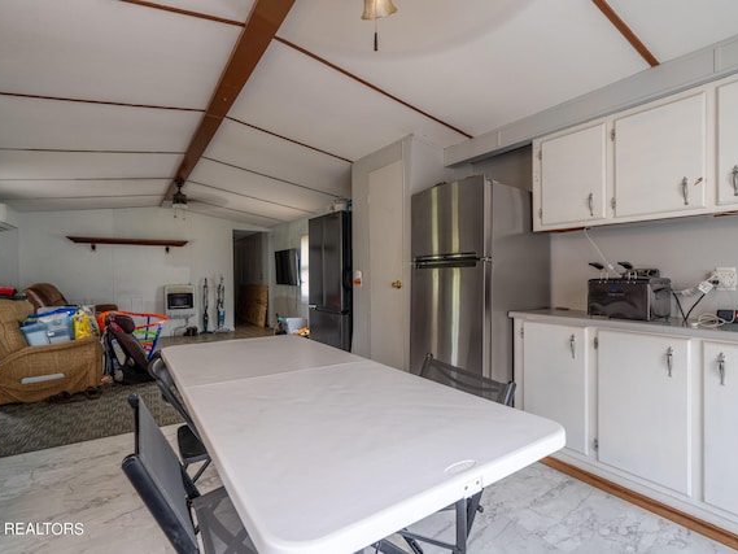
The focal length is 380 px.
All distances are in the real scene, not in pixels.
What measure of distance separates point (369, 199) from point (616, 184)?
226 cm

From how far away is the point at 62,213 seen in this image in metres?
7.57

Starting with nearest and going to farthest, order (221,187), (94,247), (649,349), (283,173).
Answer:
(649,349) → (283,173) → (221,187) → (94,247)

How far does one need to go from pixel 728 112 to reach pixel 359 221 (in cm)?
297

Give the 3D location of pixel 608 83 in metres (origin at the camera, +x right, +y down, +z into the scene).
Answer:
(1.51, -1.22, 2.34)

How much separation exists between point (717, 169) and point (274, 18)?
2.54 m

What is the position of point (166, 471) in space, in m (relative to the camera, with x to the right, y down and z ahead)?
(-0.58, 0.56, 1.12)

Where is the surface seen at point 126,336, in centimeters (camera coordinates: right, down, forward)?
(-282, 69, 452)

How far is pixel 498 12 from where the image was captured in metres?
1.94

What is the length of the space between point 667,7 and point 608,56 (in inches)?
14.8

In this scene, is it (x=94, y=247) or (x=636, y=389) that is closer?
(x=636, y=389)

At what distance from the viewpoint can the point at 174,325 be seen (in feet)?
27.8

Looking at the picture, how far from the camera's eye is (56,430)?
11.0ft

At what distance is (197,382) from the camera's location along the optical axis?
168cm

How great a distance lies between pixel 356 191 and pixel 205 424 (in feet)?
10.9

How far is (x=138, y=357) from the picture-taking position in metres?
4.51

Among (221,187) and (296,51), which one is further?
(221,187)

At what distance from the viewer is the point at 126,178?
5686 millimetres

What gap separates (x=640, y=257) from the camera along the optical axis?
2.57m

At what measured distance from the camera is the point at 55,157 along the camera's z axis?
4.30 m

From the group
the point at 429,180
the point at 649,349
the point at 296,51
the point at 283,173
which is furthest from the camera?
the point at 283,173

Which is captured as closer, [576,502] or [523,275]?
[576,502]

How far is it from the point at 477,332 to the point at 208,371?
69.9 inches
